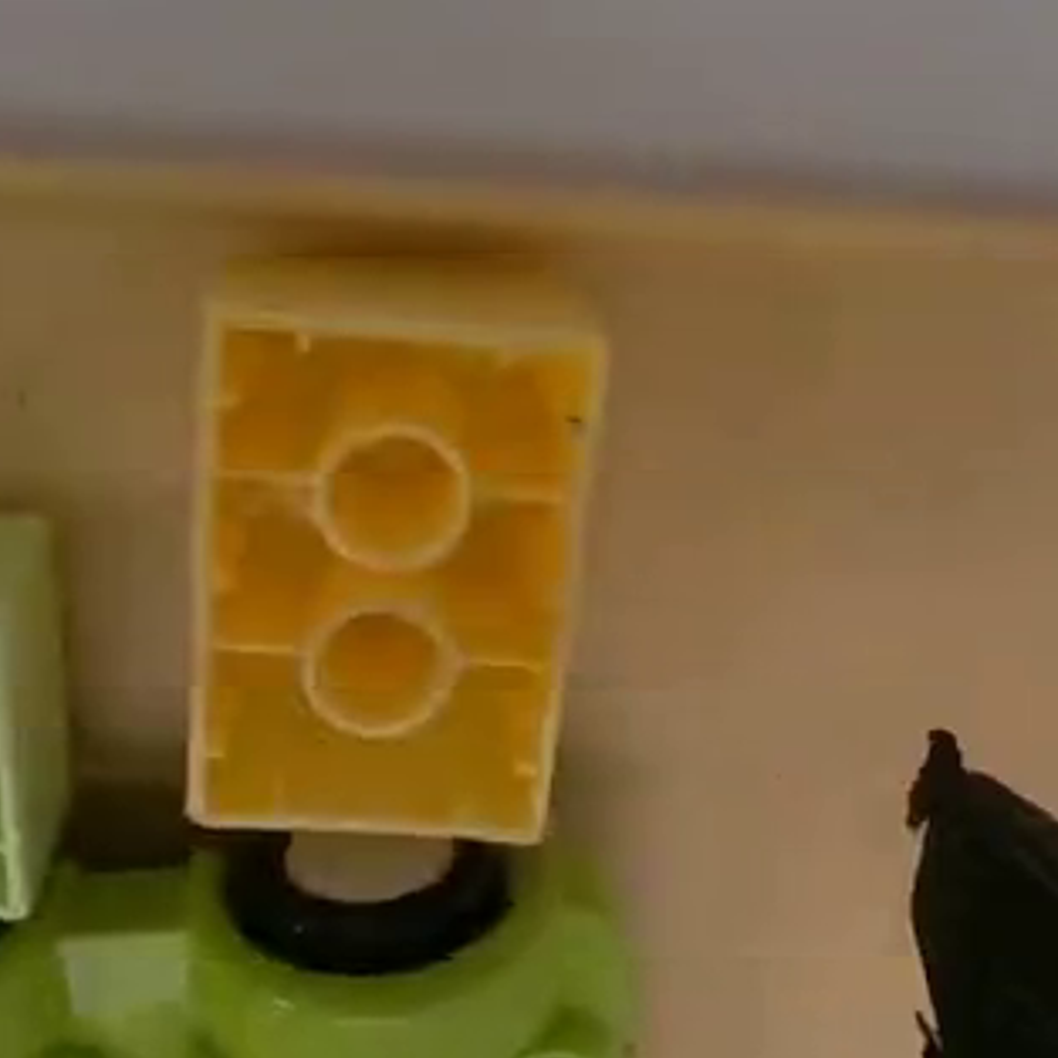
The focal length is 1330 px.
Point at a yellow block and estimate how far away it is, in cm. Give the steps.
Pixel: (400, 410)
Endpoints: (380, 831), (409, 264)
Apparent span = sqrt((409 - 380)^2 + (831 - 264)^2) = 568 px
Real span ≈ 5.1 cm
Depth = focal length * real span / apparent span = 1330 * 5.1 / 568 = 11.9 cm
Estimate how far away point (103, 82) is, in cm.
12.6
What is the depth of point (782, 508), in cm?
13.6
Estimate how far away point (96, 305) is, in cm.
12.7
